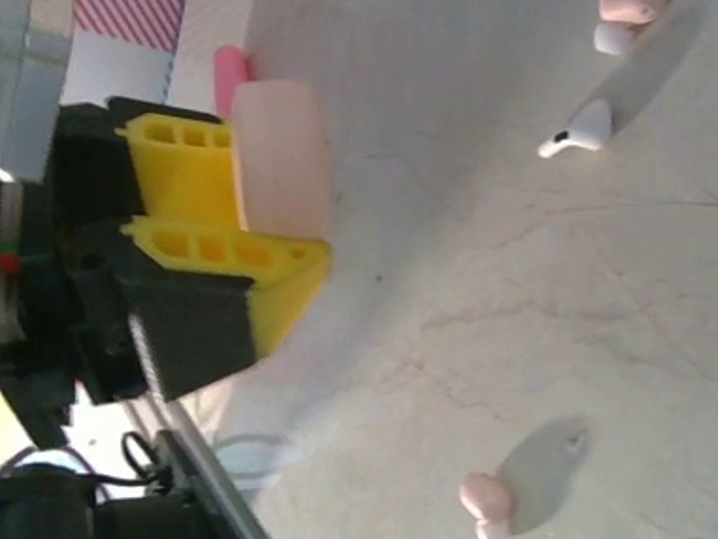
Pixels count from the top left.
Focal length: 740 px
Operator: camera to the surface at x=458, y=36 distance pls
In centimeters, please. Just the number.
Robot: 32.8
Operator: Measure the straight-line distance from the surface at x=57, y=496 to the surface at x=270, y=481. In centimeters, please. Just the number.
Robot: 12.9
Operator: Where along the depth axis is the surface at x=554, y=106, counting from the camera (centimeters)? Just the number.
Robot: 27.8
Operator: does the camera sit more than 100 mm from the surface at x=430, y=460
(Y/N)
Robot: Y
